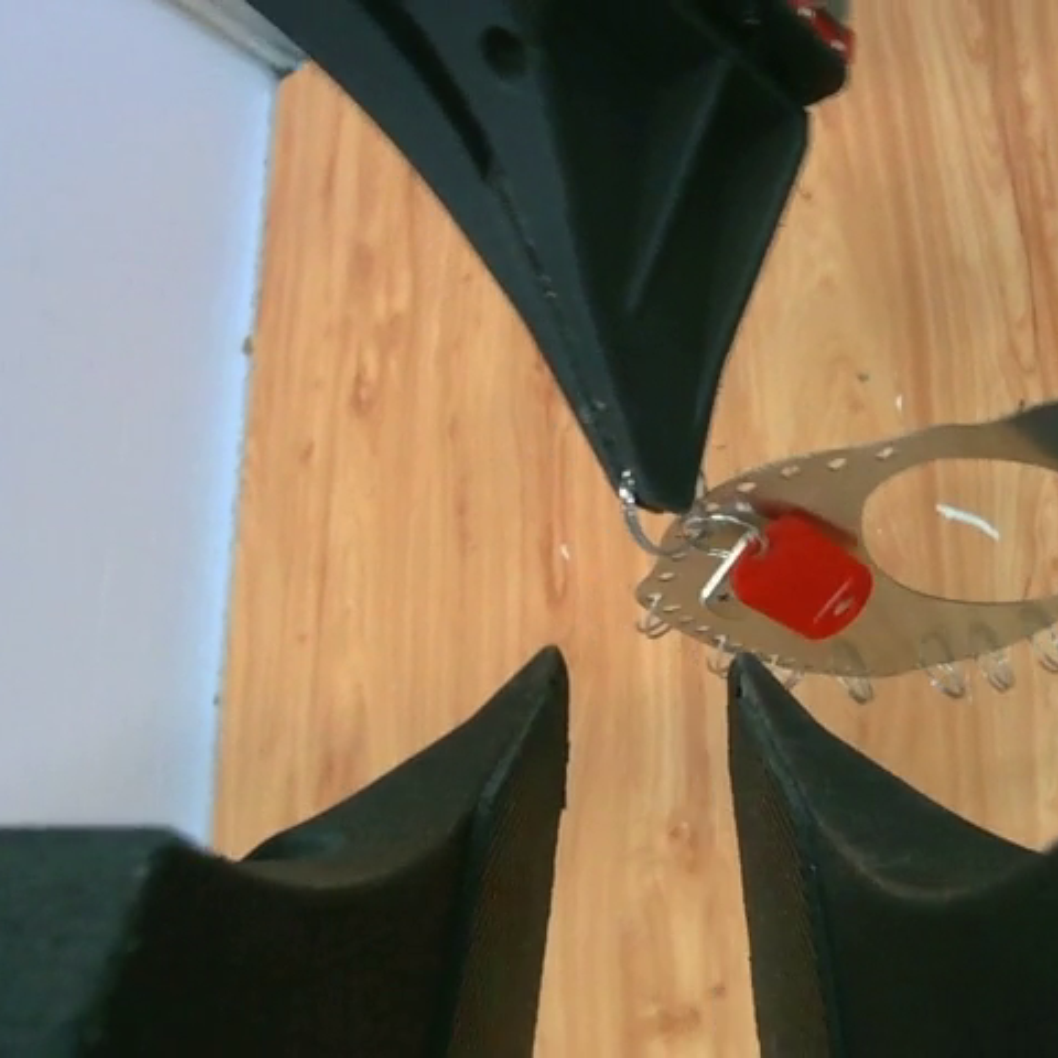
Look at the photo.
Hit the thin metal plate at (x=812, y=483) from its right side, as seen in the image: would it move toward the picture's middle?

Yes.

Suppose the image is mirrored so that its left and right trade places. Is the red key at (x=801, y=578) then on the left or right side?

Left.

